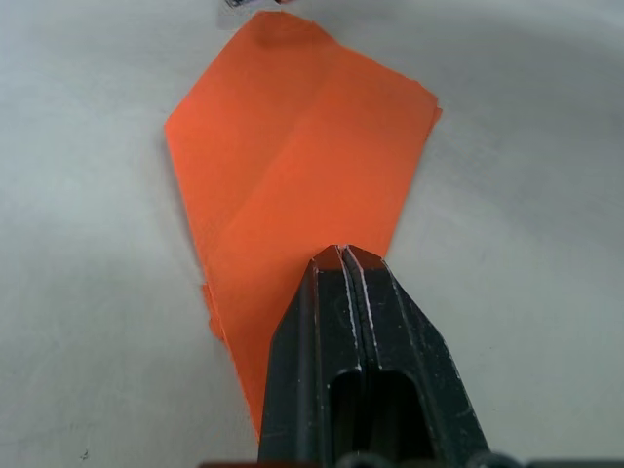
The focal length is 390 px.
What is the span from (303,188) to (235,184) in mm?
19

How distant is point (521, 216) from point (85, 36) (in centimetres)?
16.6

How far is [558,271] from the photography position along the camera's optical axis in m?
0.11

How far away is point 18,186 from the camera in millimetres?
108

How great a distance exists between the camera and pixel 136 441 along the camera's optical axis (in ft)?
0.26

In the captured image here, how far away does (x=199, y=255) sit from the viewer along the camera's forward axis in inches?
3.74

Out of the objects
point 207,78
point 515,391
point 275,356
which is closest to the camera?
point 275,356

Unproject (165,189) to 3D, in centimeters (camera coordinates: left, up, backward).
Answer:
(4.1, 1.2, -10.6)

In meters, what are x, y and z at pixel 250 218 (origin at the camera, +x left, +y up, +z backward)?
(0.016, 0.004, -0.101)

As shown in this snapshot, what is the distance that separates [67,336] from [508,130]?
6.00 inches

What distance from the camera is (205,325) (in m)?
0.09

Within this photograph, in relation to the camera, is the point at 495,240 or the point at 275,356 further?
the point at 495,240

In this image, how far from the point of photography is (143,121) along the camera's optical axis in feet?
0.41

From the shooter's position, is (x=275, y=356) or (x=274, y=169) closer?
(x=275, y=356)

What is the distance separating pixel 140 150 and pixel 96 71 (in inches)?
1.61

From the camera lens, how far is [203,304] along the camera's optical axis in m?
0.09

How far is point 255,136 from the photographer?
0.12 meters

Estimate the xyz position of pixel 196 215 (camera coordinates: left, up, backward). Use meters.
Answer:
(0.030, 0.004, -0.099)

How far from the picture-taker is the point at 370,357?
0.197 feet

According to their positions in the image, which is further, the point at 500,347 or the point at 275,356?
the point at 500,347

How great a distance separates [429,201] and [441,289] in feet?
0.10

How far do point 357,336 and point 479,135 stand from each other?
107 millimetres

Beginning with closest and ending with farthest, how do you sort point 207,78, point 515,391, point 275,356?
point 275,356 < point 515,391 < point 207,78
